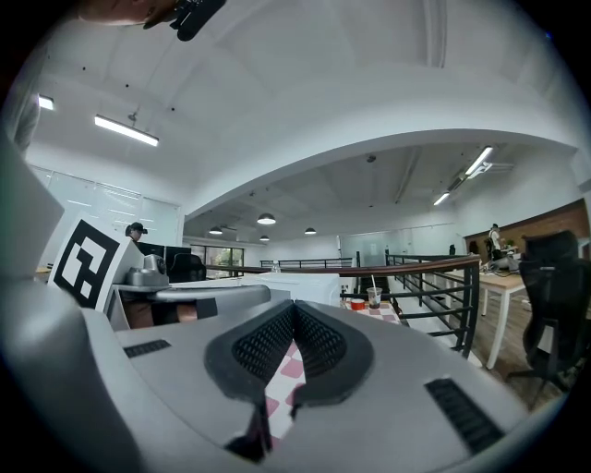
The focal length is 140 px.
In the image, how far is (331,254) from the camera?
5.658 meters

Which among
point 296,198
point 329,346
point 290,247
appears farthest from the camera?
point 290,247

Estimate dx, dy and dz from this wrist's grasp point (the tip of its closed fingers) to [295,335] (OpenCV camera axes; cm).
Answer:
(0.6, 2.7, -0.8)

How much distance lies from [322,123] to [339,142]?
1.337 ft

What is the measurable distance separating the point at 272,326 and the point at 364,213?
571.0 centimetres

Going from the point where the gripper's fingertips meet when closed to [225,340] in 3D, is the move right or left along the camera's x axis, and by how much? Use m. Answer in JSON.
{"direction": "left", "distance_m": 0.027}

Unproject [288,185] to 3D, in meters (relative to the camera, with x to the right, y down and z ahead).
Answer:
(-0.237, -1.464, 3.887)

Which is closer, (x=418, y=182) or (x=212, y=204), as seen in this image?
(x=212, y=204)

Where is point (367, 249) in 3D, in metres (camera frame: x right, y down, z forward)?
(2.841, 0.560, 5.206)

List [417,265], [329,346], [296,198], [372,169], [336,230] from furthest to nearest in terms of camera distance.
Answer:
1. [336,230]
2. [296,198]
3. [372,169]
4. [417,265]
5. [329,346]

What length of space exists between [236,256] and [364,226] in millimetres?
5617

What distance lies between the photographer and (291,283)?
0.503 m

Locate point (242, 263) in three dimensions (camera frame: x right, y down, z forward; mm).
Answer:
(-2544, 1305, 6220)

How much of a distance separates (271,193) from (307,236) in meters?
2.647

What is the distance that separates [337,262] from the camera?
222.54 inches

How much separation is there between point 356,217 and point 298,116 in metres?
4.424

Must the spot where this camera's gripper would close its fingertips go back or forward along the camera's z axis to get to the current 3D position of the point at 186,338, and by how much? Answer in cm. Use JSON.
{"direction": "back", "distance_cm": 5.9}

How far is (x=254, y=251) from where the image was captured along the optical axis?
651.3 cm

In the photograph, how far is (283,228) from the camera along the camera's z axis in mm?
6414

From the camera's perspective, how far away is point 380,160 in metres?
2.750

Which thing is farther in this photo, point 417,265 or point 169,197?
point 169,197

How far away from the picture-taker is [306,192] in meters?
4.302

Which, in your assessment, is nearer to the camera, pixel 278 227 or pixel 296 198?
pixel 296 198

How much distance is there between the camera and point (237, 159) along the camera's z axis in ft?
6.836

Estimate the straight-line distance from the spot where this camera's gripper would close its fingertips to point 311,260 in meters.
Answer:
6.013

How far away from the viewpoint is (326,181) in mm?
3718

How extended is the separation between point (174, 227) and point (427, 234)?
7893mm
